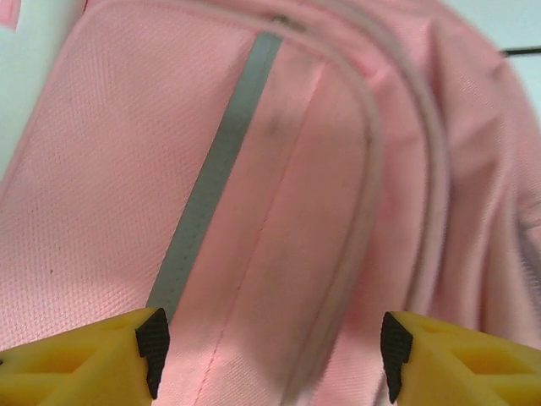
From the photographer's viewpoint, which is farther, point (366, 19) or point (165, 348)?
point (366, 19)

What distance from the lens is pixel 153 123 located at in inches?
4.96

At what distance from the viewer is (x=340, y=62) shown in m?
0.123

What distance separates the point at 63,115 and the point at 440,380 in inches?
5.86

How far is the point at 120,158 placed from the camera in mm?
125

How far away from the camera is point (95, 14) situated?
0.444 ft

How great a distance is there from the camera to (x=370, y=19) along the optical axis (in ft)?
0.432

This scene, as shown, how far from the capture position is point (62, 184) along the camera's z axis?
0.411 ft

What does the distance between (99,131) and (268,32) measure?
0.074 m

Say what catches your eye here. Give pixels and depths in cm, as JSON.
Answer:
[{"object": "pink fabric", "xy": [296, 194], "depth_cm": 11.9}]

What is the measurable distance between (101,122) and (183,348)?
8.9 centimetres

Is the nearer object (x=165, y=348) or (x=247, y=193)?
(x=165, y=348)

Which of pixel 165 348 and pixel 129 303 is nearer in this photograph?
pixel 165 348

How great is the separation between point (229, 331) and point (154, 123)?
80 millimetres

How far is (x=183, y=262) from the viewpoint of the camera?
0.384ft

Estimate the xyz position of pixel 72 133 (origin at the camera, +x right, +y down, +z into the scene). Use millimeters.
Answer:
(-76, -28, 129)

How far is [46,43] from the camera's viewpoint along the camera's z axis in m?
0.150

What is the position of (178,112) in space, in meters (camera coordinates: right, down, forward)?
(-0.034, -0.035, 0.126)
